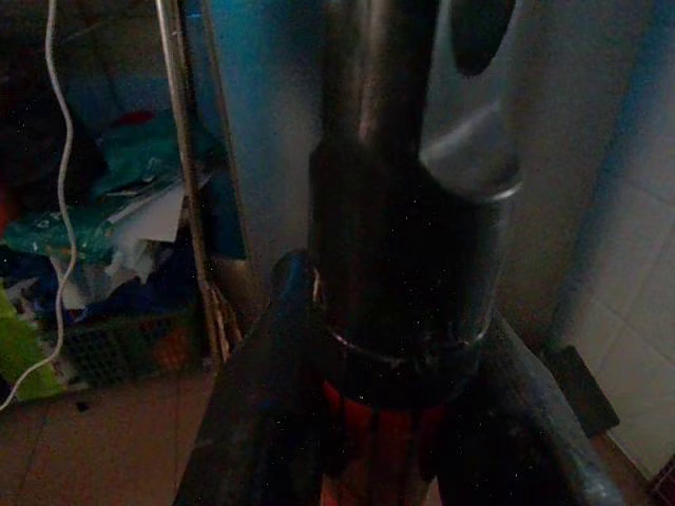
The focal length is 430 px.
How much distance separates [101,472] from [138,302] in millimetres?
336

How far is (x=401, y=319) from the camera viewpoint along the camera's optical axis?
0.176 ft

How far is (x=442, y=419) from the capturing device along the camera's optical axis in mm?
62

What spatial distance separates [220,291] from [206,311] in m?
0.053

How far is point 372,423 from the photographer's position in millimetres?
61

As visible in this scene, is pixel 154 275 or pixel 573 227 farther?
pixel 154 275

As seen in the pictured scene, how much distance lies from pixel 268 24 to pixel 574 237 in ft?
1.968

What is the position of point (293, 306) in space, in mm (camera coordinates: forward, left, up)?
(70, 7, -9)

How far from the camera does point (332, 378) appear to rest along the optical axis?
6.1 cm

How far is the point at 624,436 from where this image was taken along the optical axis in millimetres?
820

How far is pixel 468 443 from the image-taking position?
0.199 feet

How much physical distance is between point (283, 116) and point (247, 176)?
0.285 feet

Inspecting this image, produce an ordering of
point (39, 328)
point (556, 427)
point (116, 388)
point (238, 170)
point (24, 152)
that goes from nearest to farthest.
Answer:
point (556, 427) < point (238, 170) < point (24, 152) < point (39, 328) < point (116, 388)

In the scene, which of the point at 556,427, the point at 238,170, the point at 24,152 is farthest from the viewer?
the point at 24,152

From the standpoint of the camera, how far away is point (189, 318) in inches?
35.08

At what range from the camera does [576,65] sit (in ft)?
1.835

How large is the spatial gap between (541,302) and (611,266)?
138 mm

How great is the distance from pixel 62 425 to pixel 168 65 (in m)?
0.779

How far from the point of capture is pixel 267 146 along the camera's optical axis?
51.8 centimetres

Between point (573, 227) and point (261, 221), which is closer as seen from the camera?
point (261, 221)

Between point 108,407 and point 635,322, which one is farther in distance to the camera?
point 108,407

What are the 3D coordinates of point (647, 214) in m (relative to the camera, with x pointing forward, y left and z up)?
(0.702, -0.509, 0.062)

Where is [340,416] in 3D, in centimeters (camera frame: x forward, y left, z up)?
(6.3, 0.0, -2.4)
